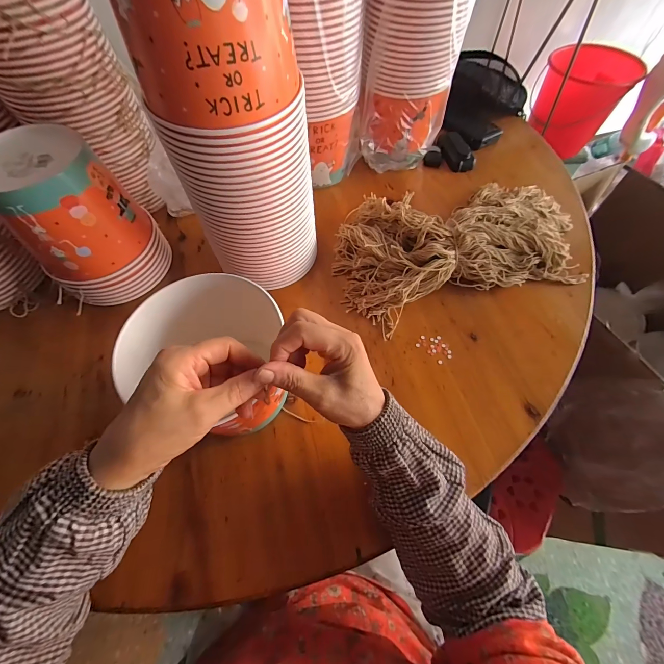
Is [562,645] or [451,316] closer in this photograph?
[562,645]

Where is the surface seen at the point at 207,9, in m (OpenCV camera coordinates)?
(-0.089, -0.229, 0.218)

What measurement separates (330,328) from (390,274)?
0.27 m

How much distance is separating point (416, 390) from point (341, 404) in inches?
8.14

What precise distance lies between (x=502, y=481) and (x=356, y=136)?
0.73 metres

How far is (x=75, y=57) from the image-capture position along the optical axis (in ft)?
1.29

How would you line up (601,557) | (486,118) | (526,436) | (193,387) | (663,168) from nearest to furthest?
(193,387), (526,436), (486,118), (601,557), (663,168)

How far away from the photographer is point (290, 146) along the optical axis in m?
0.37

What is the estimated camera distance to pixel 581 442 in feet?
1.98

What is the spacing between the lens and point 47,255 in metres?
0.40

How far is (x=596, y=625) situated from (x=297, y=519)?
108.7cm

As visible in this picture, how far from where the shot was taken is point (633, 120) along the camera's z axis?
3.731ft

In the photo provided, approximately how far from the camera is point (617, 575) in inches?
34.61

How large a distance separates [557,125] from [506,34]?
14.95 inches

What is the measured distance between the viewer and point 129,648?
0.84 metres

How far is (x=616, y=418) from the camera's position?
0.53 m

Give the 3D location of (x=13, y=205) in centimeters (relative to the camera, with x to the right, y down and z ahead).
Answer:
(-34.9, -13.9, 33.5)

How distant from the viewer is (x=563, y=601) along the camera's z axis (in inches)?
33.97

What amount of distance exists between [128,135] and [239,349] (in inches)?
18.83

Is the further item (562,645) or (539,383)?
(539,383)

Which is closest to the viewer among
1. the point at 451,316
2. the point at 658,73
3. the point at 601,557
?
the point at 451,316

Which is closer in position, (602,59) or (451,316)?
(451,316)

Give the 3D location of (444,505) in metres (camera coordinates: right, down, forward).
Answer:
(0.098, 0.151, 0.267)
